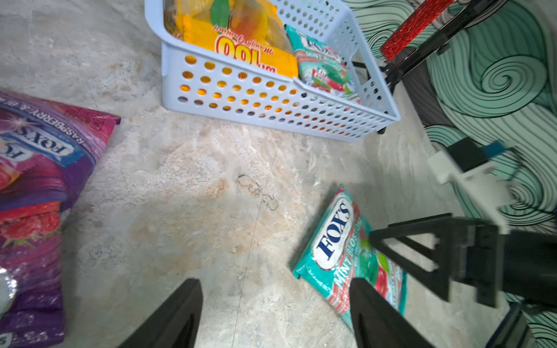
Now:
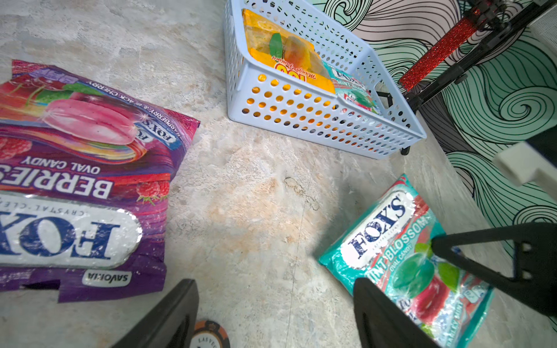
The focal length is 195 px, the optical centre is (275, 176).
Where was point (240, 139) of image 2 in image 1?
[180, 134]
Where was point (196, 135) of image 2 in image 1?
[117, 135]
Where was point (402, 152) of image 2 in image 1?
[378, 132]
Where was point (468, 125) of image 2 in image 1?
[449, 97]
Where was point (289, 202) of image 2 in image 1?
[241, 205]
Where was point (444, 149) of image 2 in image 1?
[424, 122]
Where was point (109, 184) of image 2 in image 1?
out of view
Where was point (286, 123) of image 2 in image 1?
[239, 111]
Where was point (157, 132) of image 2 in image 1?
[42, 143]
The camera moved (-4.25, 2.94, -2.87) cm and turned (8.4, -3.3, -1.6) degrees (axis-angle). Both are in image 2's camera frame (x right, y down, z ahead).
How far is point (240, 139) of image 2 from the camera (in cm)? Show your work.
In image 1: (180, 134)
Lens distortion: small
Without the rotation = (180, 134) rotated by (-8.4, 3.3, 1.6) degrees = (196, 162)
Parallax in x = 196 - 240 = -44 px
Pixels from centre = 196 - 275 = -79 px
Depth = (focal length · move right - pixels from centre · move ahead) / parallax = (195 · (-4.25) - (-79) · (-2.87)) / (-44) = (-828.75 - 226.73) / (-44) = -1055.48 / (-44) = 24.0 cm
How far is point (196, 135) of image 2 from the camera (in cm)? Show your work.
In image 1: (117, 135)
Lens distortion: small
Without the rotation = (117, 135) rotated by (-8.4, 3.3, 1.6) degrees = (138, 161)
Parallax in x = 138 - 196 = -58 px
Pixels from centre = 138 - 275 = -137 px
Depth = (focal length · move right - pixels from centre · move ahead) / parallax = (195 · (-4.25) - (-137) · (-2.87)) / (-58) = (-828.75 - 393.19) / (-58) = -1221.94 / (-58) = 21.1 cm
